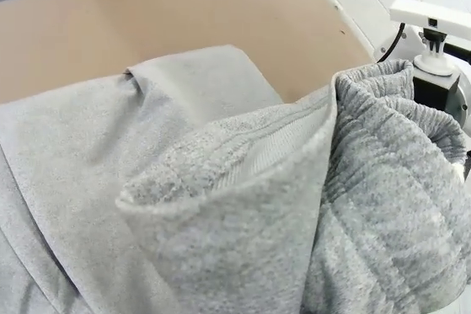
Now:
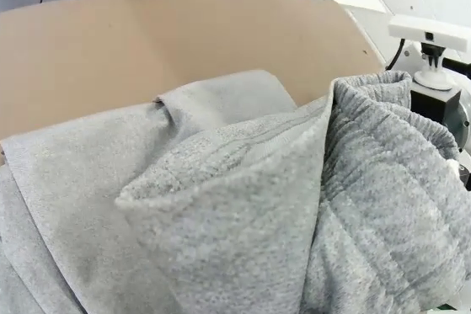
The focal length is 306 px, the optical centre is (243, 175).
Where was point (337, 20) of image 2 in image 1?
[313, 3]
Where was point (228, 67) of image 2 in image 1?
[196, 44]
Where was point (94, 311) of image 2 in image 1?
[63, 255]
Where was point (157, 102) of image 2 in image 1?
[126, 73]
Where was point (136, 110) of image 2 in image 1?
[106, 81]
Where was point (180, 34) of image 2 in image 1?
[151, 16]
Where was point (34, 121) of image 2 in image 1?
[17, 93]
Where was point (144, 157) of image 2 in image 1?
[113, 121]
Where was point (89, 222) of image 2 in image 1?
[62, 176]
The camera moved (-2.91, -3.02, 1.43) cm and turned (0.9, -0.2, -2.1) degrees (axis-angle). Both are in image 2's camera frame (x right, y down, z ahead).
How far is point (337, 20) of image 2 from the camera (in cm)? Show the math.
Same point in image 1: (313, 3)
Lens distortion: too large to triangulate
Depth ≈ 54.3 cm
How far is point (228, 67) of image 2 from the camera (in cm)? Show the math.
Same point in image 1: (196, 44)
Lens distortion: too large to triangulate
Depth ≈ 29.2 cm
